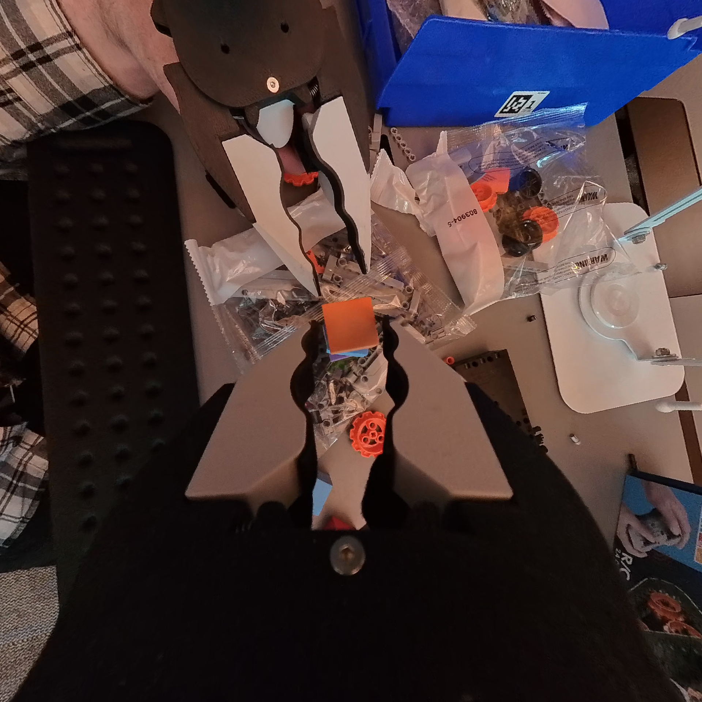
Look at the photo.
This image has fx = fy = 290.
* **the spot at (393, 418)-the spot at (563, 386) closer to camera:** spot at (393, 418)
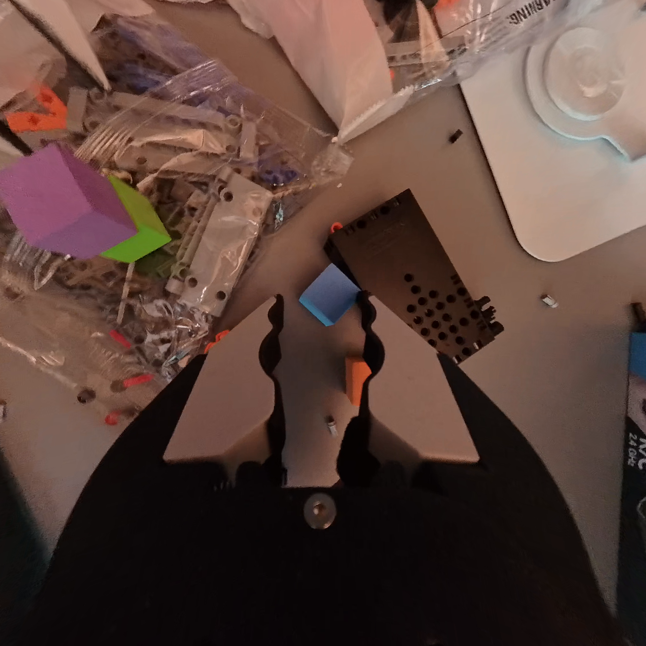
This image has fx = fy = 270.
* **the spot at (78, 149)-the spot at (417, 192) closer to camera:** spot at (78, 149)
